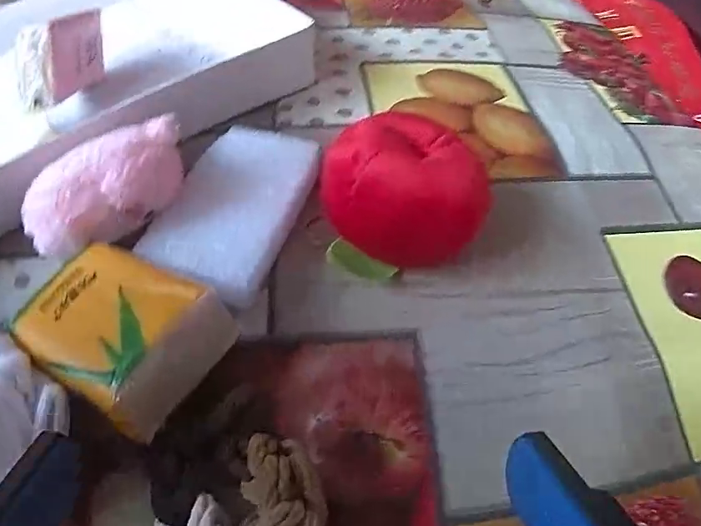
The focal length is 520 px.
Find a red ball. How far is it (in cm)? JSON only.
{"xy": [405, 189], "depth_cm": 17.8}
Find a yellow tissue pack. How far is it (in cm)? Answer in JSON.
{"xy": [126, 333], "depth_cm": 15.1}
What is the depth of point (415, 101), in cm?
28.7
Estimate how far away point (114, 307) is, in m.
0.16
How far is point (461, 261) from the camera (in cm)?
21.1
